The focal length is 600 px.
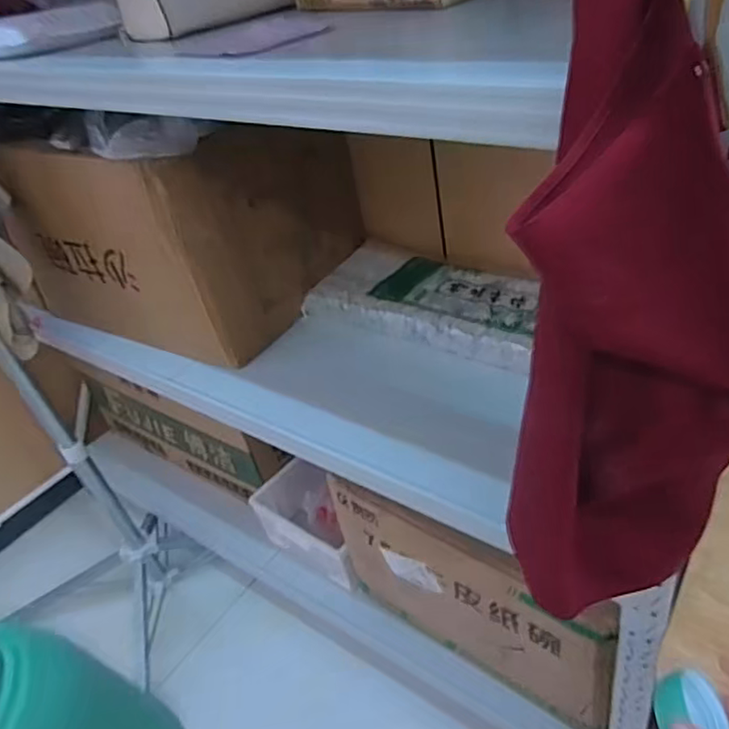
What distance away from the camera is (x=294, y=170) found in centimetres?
115.1

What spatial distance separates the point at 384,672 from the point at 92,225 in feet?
3.713

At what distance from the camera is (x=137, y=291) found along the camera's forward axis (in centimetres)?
114.6

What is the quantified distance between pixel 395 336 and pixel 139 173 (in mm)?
482

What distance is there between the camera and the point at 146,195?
38.53 inches

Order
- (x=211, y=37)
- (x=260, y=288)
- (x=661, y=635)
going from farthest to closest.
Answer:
1. (x=260, y=288)
2. (x=211, y=37)
3. (x=661, y=635)

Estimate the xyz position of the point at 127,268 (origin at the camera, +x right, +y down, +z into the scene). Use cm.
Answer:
(-41.5, -17.4, 113.0)

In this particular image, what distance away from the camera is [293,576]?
1529mm

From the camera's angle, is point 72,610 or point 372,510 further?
point 72,610

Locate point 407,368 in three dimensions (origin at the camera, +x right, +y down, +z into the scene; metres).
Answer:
(0.081, 0.006, 1.068)

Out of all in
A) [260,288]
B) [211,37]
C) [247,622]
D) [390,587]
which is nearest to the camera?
[211,37]

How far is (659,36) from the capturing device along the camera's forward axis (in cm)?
30.8

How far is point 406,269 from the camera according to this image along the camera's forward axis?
3.977ft

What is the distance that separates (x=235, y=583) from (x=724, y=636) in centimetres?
128.9

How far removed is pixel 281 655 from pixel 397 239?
1.024 metres

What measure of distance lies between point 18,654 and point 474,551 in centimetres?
83.5

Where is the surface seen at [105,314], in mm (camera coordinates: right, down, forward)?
(-497, -102, 1244)

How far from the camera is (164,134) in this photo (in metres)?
0.877

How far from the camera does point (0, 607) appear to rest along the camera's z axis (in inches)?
74.71

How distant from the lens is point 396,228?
1.276m

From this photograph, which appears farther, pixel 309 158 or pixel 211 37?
pixel 309 158

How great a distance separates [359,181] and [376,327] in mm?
364

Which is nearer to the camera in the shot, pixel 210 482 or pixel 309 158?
pixel 309 158
